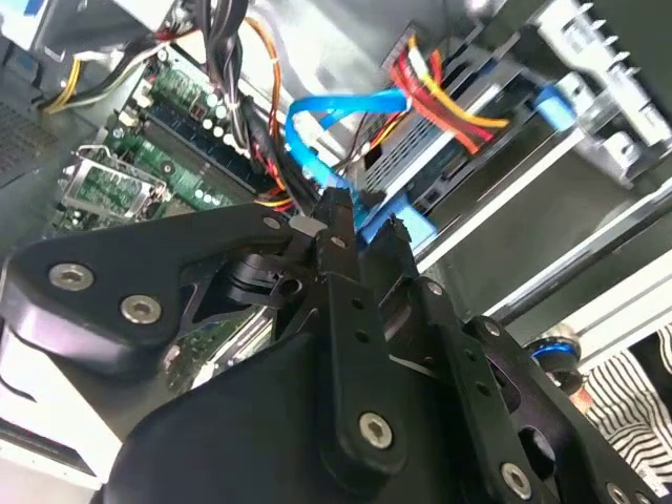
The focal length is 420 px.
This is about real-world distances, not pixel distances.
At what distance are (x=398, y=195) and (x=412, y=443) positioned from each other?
0.146m

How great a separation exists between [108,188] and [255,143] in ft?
0.513

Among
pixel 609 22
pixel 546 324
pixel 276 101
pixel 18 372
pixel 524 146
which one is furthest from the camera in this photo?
pixel 276 101

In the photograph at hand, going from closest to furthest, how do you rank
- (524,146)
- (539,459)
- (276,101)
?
(539,459) < (524,146) < (276,101)

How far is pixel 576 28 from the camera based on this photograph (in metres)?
0.140

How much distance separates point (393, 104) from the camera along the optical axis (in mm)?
219

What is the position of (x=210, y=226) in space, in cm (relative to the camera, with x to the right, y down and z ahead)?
(-2.8, -0.5, 9.5)

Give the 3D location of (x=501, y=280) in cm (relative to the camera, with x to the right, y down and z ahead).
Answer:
(10.1, 1.9, 25.1)

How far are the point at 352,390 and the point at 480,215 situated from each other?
149mm

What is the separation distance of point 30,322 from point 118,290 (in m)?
0.013

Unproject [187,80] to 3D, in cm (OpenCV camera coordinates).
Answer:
(-10.5, -12.1, 29.6)

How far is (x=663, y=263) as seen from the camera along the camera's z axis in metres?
0.392

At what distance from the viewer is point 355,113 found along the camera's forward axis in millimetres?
314

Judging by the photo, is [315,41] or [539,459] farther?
[315,41]

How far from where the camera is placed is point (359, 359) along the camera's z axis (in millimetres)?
75

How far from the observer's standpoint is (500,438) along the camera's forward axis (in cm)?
7.2

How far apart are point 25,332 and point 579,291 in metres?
0.208

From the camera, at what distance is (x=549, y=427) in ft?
0.306

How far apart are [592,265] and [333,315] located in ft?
0.514

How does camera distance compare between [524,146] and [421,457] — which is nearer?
[421,457]

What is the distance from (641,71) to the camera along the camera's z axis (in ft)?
0.472

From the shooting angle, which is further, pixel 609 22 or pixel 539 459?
pixel 609 22

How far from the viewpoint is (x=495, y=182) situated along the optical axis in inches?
7.44
